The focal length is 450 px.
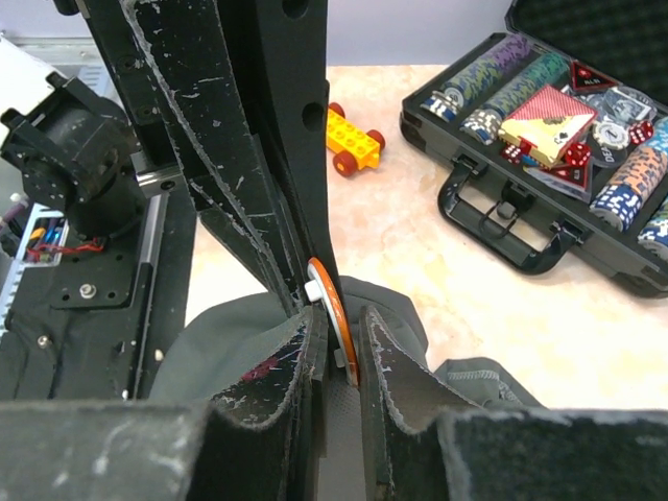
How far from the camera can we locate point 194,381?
0.262 m

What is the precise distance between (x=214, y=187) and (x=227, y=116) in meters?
0.045

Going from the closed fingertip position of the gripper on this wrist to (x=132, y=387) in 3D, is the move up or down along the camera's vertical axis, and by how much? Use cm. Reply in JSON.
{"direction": "down", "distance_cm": 9.5}

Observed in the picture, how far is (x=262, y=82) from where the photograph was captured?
12.7cm

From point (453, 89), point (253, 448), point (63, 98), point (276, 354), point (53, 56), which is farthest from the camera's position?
point (53, 56)

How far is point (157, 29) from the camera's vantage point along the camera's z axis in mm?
110

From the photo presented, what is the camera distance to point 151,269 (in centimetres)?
44.6

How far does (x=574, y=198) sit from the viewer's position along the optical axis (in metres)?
0.435

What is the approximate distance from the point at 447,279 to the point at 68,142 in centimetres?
34.4

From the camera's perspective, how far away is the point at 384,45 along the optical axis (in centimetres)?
65.5

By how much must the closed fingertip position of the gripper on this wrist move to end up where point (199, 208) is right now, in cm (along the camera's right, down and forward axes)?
(-5.7, -3.8, 3.5)

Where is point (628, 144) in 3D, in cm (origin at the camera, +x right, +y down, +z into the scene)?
(31.6, -11.3, 46.5)

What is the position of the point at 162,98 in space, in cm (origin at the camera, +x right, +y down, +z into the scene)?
(-4.8, -4.2, 12.9)

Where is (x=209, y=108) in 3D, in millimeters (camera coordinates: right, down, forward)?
(-34, -39, 124)

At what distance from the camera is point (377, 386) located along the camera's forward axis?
0.085m

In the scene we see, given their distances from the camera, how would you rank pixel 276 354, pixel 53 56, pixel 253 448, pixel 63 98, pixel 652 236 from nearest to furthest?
pixel 253 448
pixel 276 354
pixel 63 98
pixel 652 236
pixel 53 56

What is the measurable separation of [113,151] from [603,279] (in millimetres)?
471

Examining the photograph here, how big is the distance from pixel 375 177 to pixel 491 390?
25.8 centimetres

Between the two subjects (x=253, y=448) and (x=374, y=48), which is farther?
(x=374, y=48)

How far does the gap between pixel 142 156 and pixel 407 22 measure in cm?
55.7

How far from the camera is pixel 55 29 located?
630mm

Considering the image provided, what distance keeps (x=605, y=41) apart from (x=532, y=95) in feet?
0.434

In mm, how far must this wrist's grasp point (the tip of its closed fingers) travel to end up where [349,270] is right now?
299

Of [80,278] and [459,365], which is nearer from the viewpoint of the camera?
[459,365]

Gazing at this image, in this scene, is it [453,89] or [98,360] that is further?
[453,89]

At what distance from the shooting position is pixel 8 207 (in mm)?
477

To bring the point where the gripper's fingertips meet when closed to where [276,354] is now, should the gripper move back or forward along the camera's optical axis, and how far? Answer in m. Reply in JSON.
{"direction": "back", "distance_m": 0.047}
